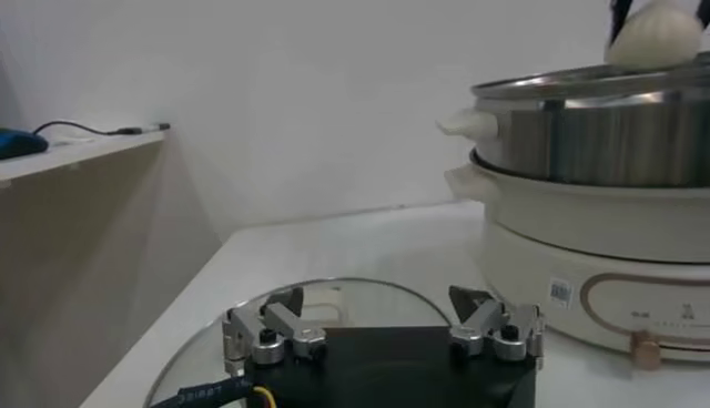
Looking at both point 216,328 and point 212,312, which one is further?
point 212,312

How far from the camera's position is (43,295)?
0.797m

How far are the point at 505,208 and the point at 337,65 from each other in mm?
426

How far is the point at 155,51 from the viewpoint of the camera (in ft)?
2.088

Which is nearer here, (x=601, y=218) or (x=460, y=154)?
(x=601, y=218)

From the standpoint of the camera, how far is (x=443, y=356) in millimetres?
151

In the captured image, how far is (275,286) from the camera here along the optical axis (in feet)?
1.604

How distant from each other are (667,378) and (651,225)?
0.120m

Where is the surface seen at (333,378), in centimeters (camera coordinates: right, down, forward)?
(-1.0, 6.5, 13.9)

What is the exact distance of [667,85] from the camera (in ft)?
0.708

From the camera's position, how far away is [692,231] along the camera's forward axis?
0.781 ft

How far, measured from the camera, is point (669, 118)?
22.0cm

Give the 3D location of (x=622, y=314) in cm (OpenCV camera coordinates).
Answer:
(19.9, 8.1, 27.2)

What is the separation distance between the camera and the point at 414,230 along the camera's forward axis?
60.6 cm

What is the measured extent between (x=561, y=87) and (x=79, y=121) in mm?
797

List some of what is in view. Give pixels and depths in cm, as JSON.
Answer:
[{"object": "steamer", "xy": [599, 210], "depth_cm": 26.2}]

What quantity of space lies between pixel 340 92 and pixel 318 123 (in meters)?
0.067

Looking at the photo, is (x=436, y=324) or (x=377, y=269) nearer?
(x=436, y=324)
